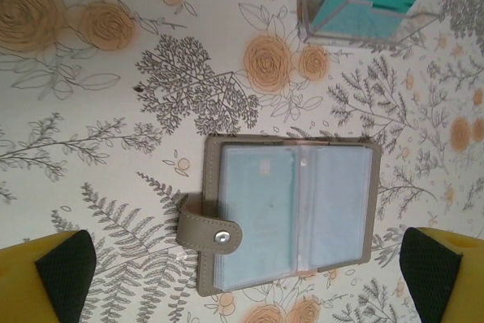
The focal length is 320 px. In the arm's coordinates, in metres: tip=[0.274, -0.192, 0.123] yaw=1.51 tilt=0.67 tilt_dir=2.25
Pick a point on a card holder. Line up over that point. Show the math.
Card holder: at (291, 213)
Going straight down, the gripper lands at: (154, 184)
Offset right in the image ≈ 0.095 m
Offset up in the image ≈ -0.030 m
Image right, in the arm's axes = (cos(yaw), sin(yaw)) = (cos(1.51), sin(1.51)) = (0.061, 0.998)
Image up, in the arm's axes = (-sin(yaw), cos(yaw)) = (-0.998, 0.061)
Move = offset right × image right + offset up × image up = 0.095 × (0.061, 0.998) + (-0.030) × (-0.998, 0.061) = (0.036, 0.093) m
New position = tip + move = (0.274, -0.192) + (0.036, 0.093) = (0.310, -0.099) m
Distance to move = √(0.036² + 0.093²) = 0.100 m
Already lined up (within 0.02 m)? 0.100 ≥ 0.02, so no
